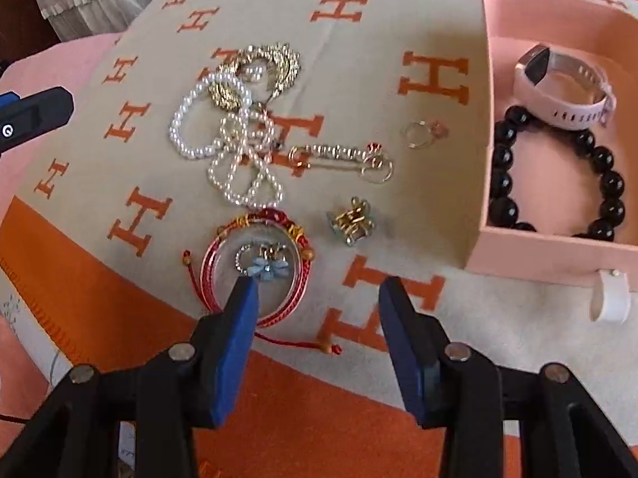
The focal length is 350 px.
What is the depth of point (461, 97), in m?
0.195
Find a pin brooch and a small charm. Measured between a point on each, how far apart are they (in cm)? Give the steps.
Pin brooch: at (345, 159), depth ≈ 19.5 cm
Small charm: at (353, 223), depth ≈ 16.3 cm
Difference across the image ≈ 3.4 cm
Depth difference = 19.5 − 16.3 = 3.2 cm
Straight-line distance = √(difference across the image² + depth difference²) = √(3.4² + 3.2²) = 4.7 cm
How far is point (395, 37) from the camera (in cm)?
23.7
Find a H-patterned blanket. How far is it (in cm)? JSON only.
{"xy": [374, 43], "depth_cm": 23.9}
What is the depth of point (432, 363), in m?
0.071
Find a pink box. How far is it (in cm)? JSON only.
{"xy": [503, 252], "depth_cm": 11.8}
